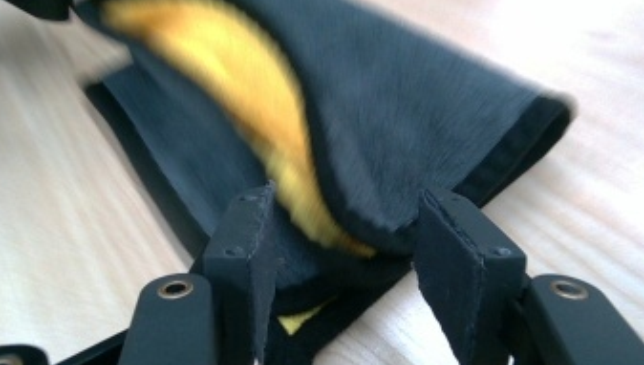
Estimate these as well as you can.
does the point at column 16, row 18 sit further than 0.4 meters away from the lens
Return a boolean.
False
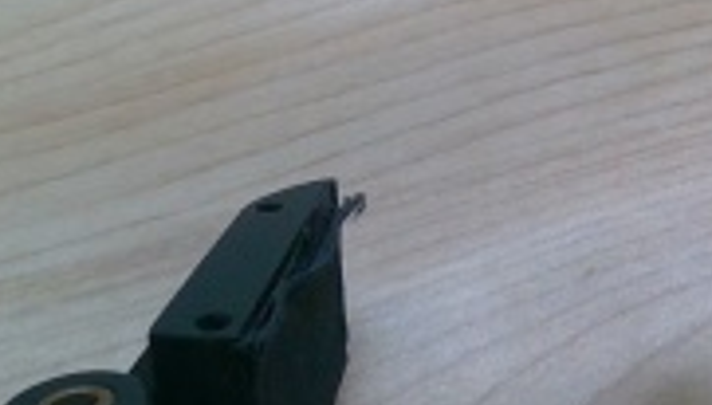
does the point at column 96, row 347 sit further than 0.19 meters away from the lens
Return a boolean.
False
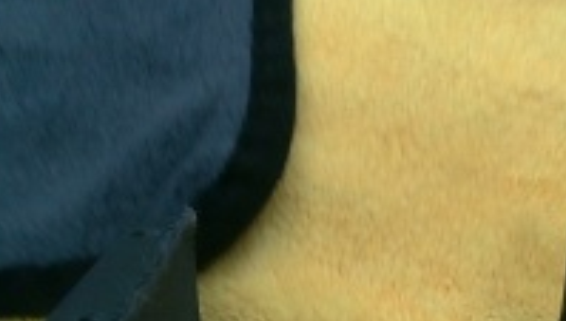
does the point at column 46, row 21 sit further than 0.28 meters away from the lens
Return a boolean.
False
